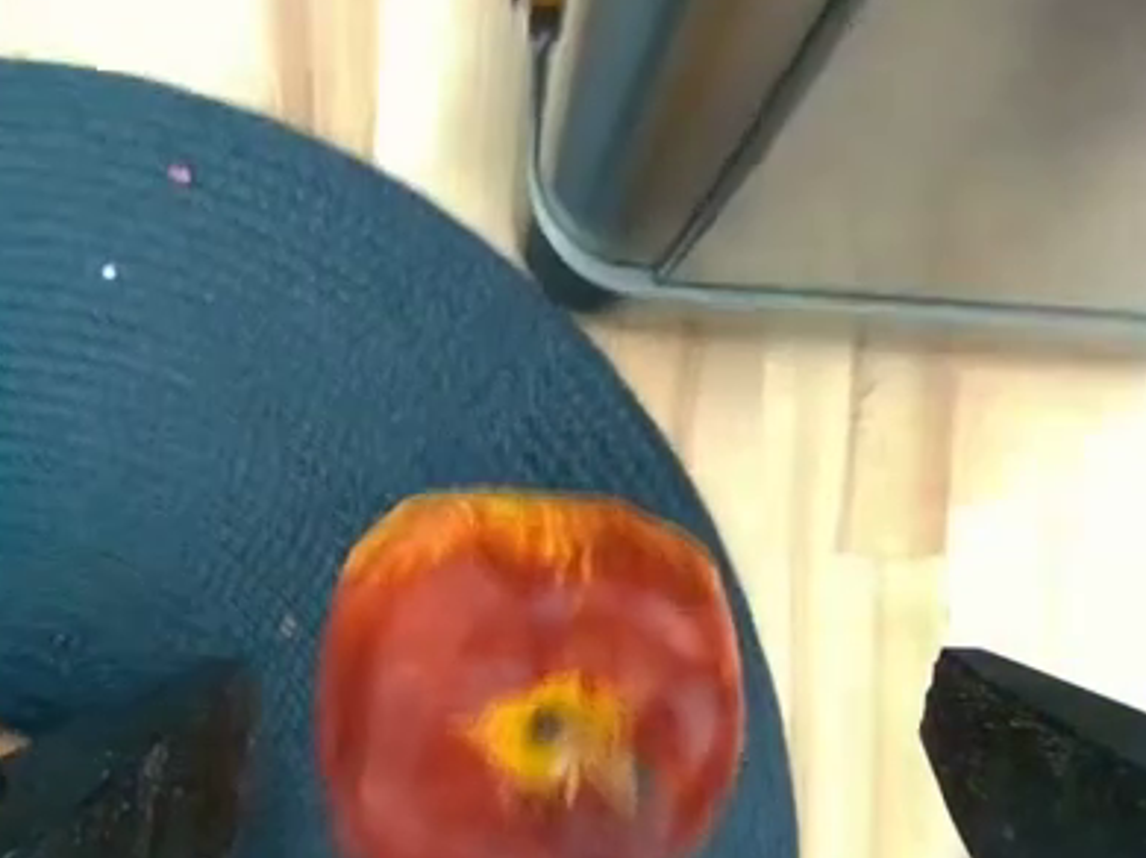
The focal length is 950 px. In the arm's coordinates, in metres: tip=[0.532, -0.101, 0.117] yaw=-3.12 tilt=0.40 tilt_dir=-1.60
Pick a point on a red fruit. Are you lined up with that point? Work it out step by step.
Red fruit: at (536, 712)
Spot straight below the gripper: (574, 639)
Gap right in the picture ≈ -0.006 m
Gap up in the picture ≈ -0.011 m
Picture right, in the arm's axes = (cos(yaw), sin(yaw)) = (cos(-3.12), sin(-3.12)) = (-1.000, -0.022)
Picture up, in the arm's axes = (-sin(yaw), cos(yaw)) = (0.022, -1.000)
Move = gap right × picture right + gap up × picture up = -0.006 × (-1.000, -0.022) + (-0.011) × (0.022, -1.000) = (0.006, 0.011) m
Target = tip + move = (0.532, -0.101) + (0.006, 0.011) = (0.538, -0.090) m
Distance to move = √(0.006² + 0.011²) = 0.013 m
Lined up (within 0.02 m)? 0.013 < 0.02, so yes
